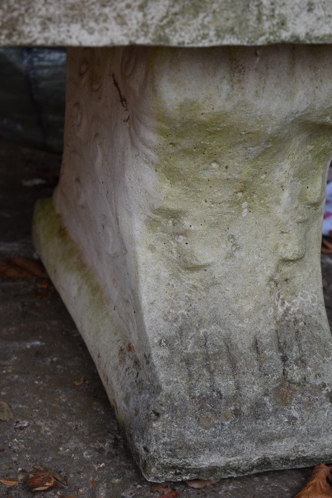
depth from camera for the fallen leaf fragment seen at (52, 474)
Measure in inches. Return JSON. Answer: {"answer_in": 37.7}
